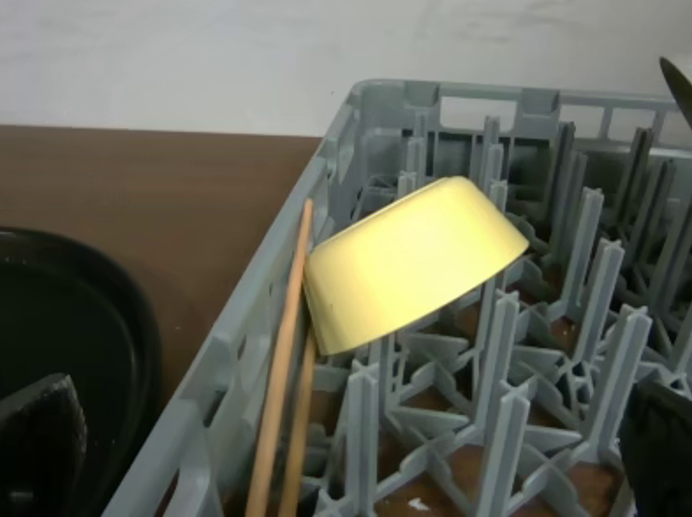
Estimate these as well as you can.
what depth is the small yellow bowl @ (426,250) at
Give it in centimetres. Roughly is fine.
25 cm or so.
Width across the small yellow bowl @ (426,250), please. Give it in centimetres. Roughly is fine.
Best guess: 5 cm.
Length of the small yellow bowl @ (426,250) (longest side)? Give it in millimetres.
I'd guess 101 mm.
